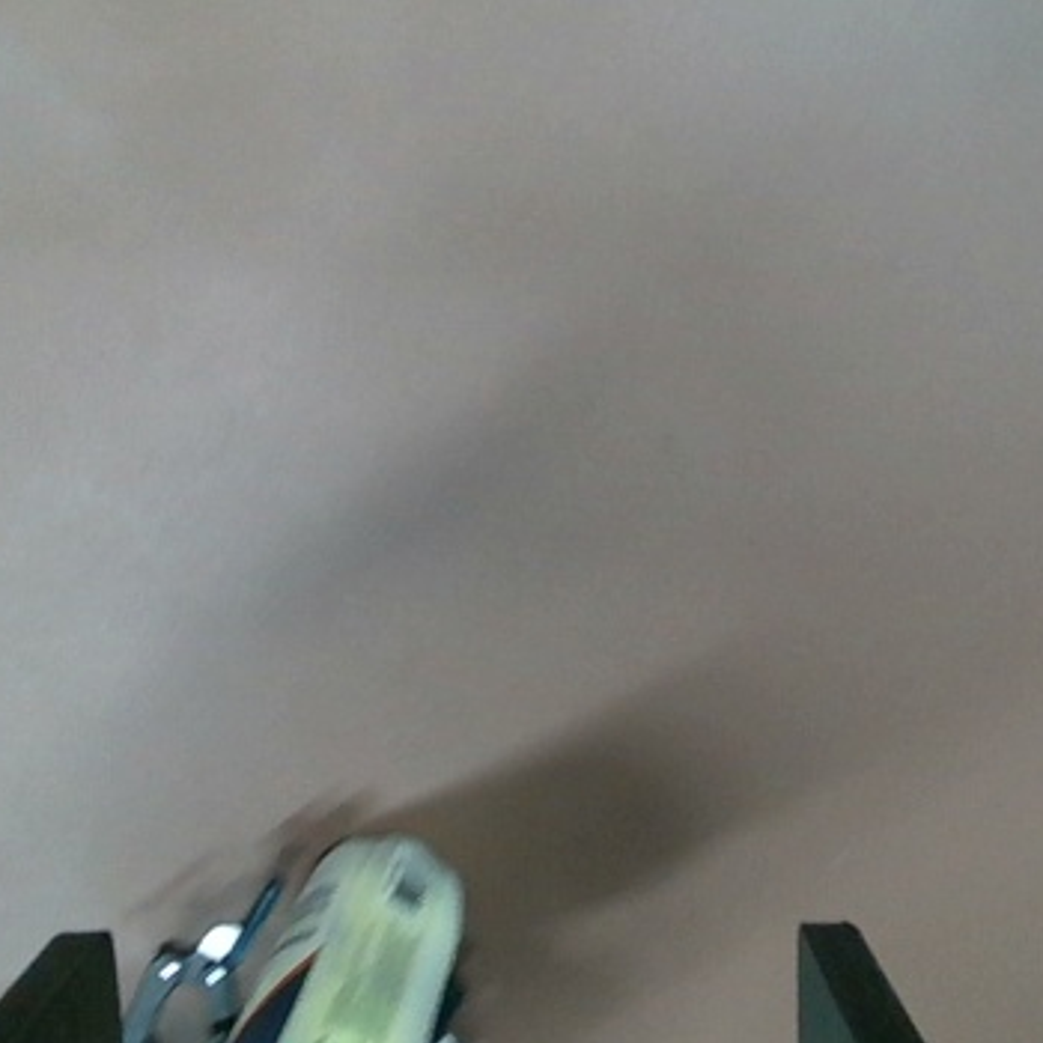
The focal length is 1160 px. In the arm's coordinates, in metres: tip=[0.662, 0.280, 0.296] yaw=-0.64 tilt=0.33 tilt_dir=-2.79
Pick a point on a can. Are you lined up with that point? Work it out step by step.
Can: pixel (329, 1029)
Going straight down, the gripper lands at: (644, 393)
Offset right in the image ~ -0.093 m
Offset up in the image ~ -0.199 m
Image right, in the arm's axes = (cos(yaw), sin(yaw)) = (cos(-0.64), sin(-0.64)) = (0.802, -0.597)
Image up, in the arm's axes = (-sin(yaw), cos(yaw)) = (0.597, 0.802)
Move = offset right * image right + offset up * image up = -0.093 * (0.802, -0.597) + (-0.199) * (0.597, 0.802) = (-0.193, -0.104) m
Goal = tip + move = (0.662, 0.280) + (-0.193, -0.104) = (0.469, 0.176) m
Length of the move = sqrt((-0.193)**2 + (-0.104)**2) = 0.219 m
Lined up (within 0.02 m)? 0.219 >= 0.02, so no
